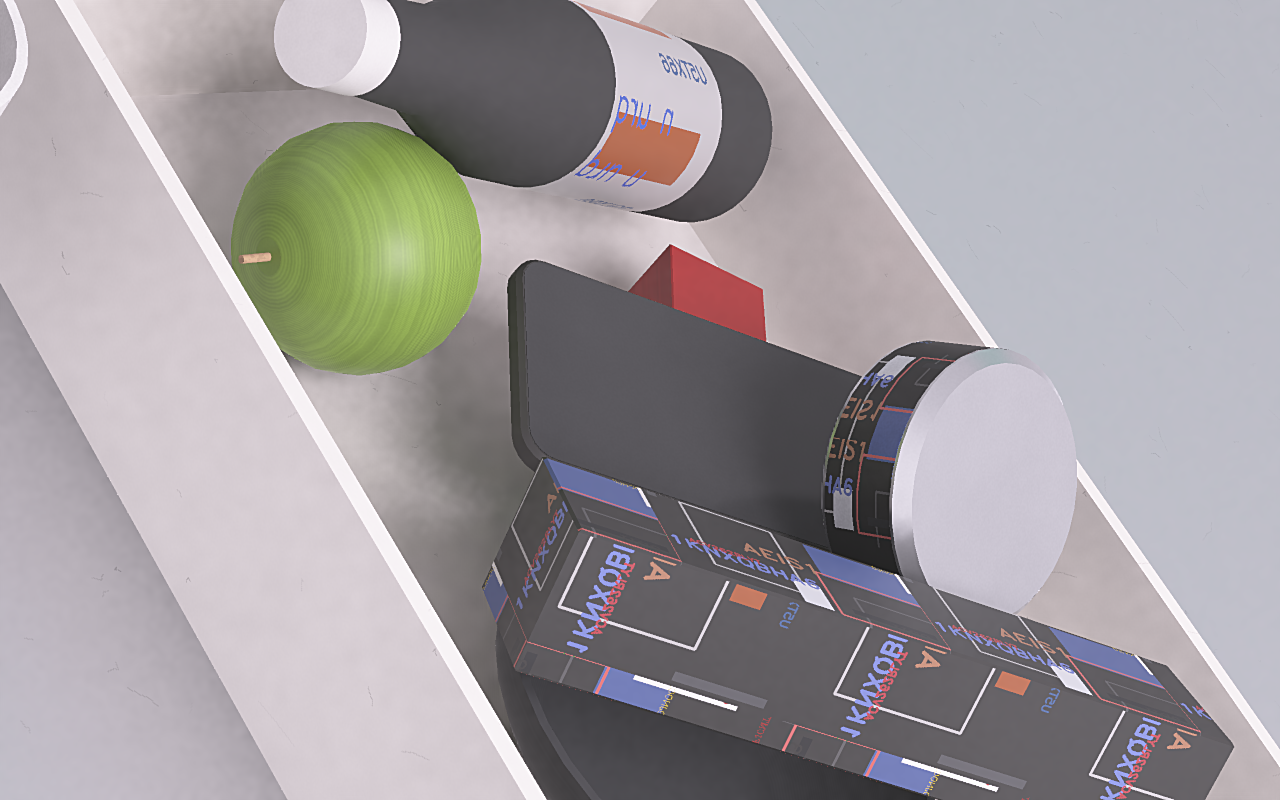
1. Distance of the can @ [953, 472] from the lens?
Roughly 0.828 m.
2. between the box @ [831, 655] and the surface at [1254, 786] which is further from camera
The surface at [1254, 786], I'd say.
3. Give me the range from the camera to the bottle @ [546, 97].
About 0.835 m.
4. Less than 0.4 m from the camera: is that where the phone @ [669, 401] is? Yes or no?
no
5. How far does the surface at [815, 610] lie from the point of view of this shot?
Close to 0.752 m.
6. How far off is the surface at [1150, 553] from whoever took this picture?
It's 1.068 m away.
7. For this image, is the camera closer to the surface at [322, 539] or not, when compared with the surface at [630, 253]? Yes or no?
yes
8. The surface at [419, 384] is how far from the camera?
0.881 m.
